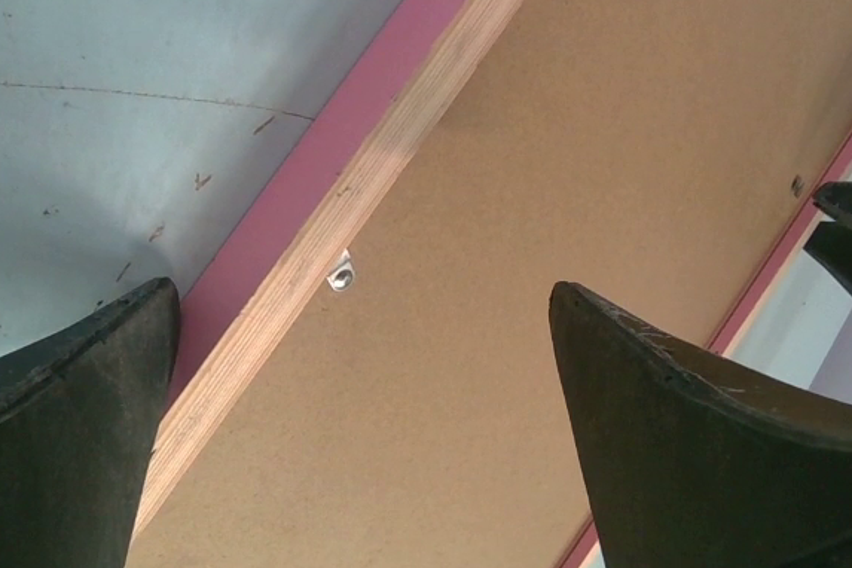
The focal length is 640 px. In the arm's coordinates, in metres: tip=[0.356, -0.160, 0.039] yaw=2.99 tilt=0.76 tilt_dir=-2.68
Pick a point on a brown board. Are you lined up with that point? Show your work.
Brown board: pixel (686, 66)
Spot straight below the gripper: (331, 269)
Gap right in the picture ~ 0.167 m
Gap up in the picture ~ 0.026 m
Picture right, in the arm's axes = (cos(yaw), sin(yaw)) = (cos(2.99), sin(2.99)) = (-0.989, 0.151)
Picture up, in the arm's axes = (-sin(yaw), cos(yaw)) = (-0.151, -0.989)
Move = gap right * picture right + gap up * picture up = 0.167 * (-0.989, 0.151) + 0.026 * (-0.151, -0.989) = (-0.169, 0.000) m
New position = tip + move = (0.356, -0.160) + (-0.169, 0.000) = (0.187, -0.160) m
Length of the move = sqrt((-0.169)**2 + 0.000**2) = 0.169 m
Lined up (within 0.02 m)? 0.169 >= 0.02, so no
